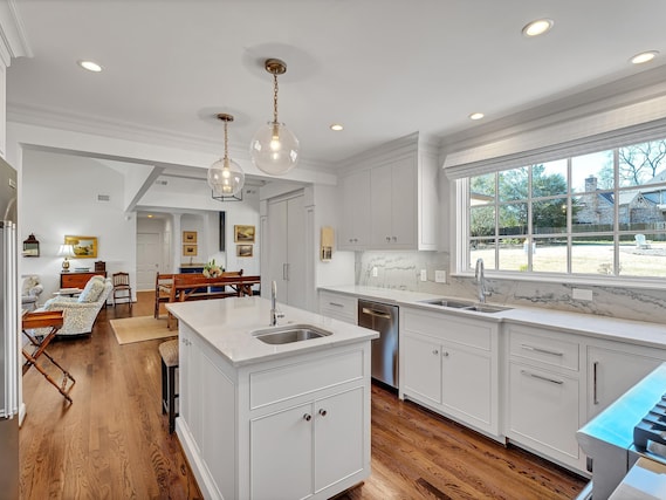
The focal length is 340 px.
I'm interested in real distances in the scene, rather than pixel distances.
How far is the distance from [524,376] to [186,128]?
11.1 feet

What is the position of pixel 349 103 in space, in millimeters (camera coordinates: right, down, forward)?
(128, -1135, 2665)

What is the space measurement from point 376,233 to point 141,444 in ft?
9.30

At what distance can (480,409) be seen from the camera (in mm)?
2504

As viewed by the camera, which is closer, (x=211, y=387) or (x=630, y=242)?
(x=211, y=387)

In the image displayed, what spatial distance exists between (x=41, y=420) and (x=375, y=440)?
8.75ft

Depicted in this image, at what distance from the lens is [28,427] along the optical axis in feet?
8.71

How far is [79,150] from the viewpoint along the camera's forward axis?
9.65 feet

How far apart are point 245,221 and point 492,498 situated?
343 inches

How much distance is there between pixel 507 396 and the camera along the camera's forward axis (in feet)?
7.81

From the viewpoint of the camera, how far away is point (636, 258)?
7.89ft

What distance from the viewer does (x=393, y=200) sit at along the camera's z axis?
12.0ft

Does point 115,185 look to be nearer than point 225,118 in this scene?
No

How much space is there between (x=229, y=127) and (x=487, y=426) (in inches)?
127

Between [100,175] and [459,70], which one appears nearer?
[459,70]

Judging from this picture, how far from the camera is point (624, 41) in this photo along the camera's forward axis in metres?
1.84

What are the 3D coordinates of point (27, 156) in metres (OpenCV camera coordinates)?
(-6.88, -2.11, 7.78)

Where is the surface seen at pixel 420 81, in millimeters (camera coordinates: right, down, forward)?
(591, -1132, 2305)

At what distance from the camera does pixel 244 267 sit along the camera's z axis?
983cm

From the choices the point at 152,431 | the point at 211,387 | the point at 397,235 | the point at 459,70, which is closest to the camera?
the point at 211,387

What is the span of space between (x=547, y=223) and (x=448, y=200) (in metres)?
0.90

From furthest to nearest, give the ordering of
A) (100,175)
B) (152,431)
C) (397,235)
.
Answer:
(100,175) → (397,235) → (152,431)

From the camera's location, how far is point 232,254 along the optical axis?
9.48 meters
